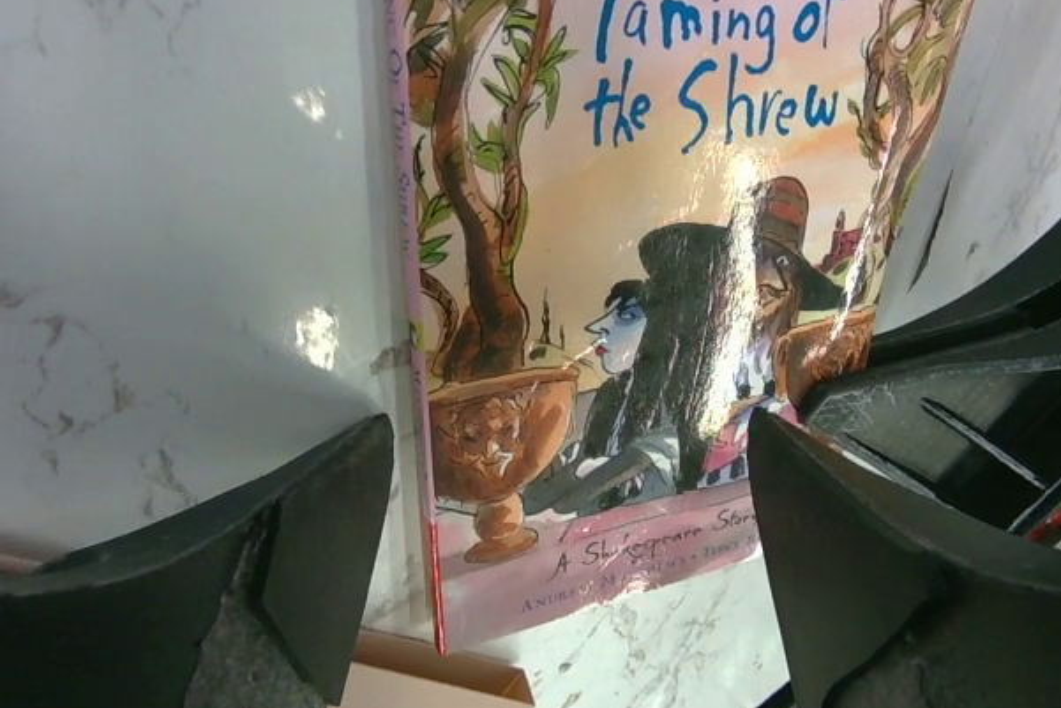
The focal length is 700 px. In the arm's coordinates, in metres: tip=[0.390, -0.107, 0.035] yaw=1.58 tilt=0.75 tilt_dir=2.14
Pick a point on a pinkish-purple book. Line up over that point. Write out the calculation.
Pinkish-purple book: at (664, 117)
Spot straight below the gripper: (535, 403)
Error right in the image: about 0.031 m
Error up in the image: about 0.060 m
Image right, in the arm's axes = (cos(yaw), sin(yaw)) = (cos(1.58), sin(1.58)) = (-0.009, 1.000)
Image up, in the arm's axes = (-sin(yaw), cos(yaw)) = (-1.000, -0.009)
Move = error right * image right + error up * image up = 0.031 * (-0.009, 1.000) + 0.060 * (-1.000, -0.009) = (-0.060, 0.030) m
New position = tip + move = (0.390, -0.107) + (-0.060, 0.030) = (0.330, -0.077) m
Distance to move = sqrt((-0.060)^2 + 0.030^2) = 0.067 m
Lined up before the move (within 0.02 m)? 0.067 >= 0.02, so no
